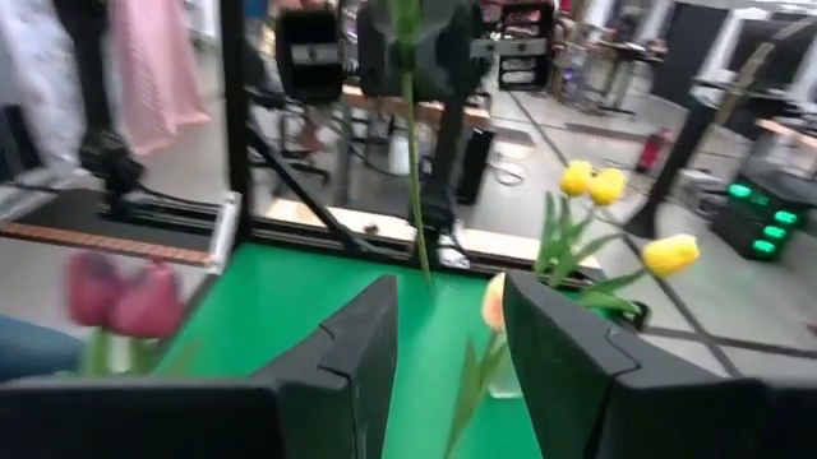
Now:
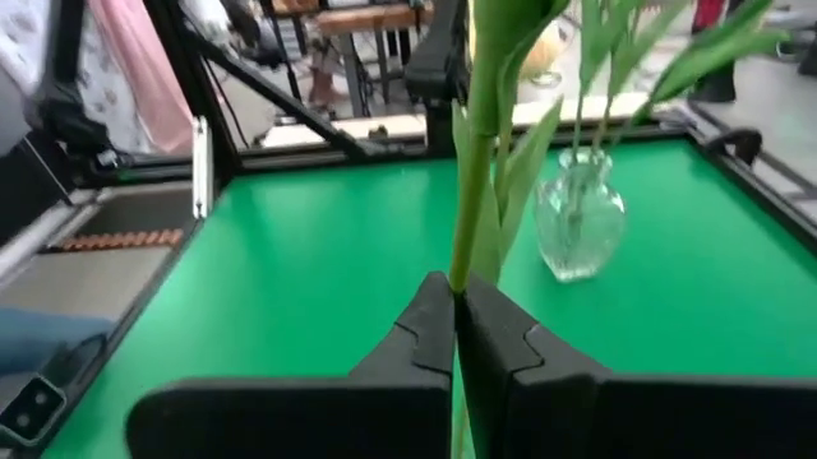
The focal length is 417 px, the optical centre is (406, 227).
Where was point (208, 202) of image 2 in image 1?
[224, 264]
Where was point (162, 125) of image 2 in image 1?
[141, 130]
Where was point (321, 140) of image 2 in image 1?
[322, 226]
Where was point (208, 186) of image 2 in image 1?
[225, 249]
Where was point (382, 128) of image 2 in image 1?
[375, 226]
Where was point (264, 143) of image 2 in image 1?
[270, 213]
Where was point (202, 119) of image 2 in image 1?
[237, 194]
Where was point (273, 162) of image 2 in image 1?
[278, 236]
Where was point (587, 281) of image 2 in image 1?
[515, 399]
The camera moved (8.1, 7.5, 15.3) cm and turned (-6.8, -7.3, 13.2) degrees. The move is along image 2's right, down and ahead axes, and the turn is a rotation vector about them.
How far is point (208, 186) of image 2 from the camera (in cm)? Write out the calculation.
In image 1: (225, 249)
Lens distortion: small
Without the rotation = (225, 249) rotated by (6.8, 7.3, -13.2) degrees = (289, 233)
Parallax in x = 289 - 208 = 81 px
Pixels from centre = 289 - 406 = -117 px
Depth = (focal length * move right - pixels from centre * move ahead) / parallax = (417 * 8.1 - (-117) * 15.3) / 81 = (3377.7 - (-1790.1)) / 81 = 5167.8 / 81 = 63.8 cm
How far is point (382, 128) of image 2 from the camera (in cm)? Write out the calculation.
In image 1: (375, 226)
Lens distortion: small
Without the rotation = (375, 226) rotated by (6.8, 7.3, -13.2) degrees = (423, 178)
Parallax in y = 178 - 128 = 50 px
Pixels from centre = 178 - 227 = -49 px
Depth = (focal length * move down - pixels from centre * move ahead) / parallax = (417 * 7.5 - (-49) * 15.3) / 50 = (3127.5 - (-749.7)) / 50 = 3877.2 / 50 = 77.5 cm
